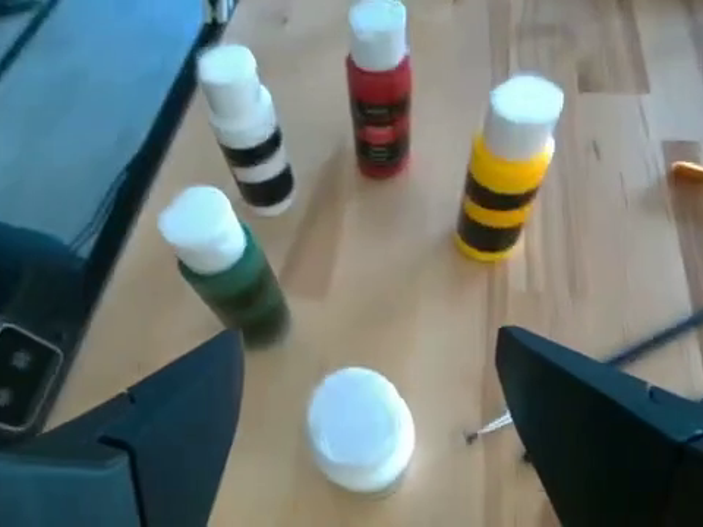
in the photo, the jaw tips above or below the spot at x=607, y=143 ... below
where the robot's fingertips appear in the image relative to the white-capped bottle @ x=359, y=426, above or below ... above
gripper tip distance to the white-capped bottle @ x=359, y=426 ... 1.3 in
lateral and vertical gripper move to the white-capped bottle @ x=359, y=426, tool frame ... left by 0.1 in; down by 1.2 in
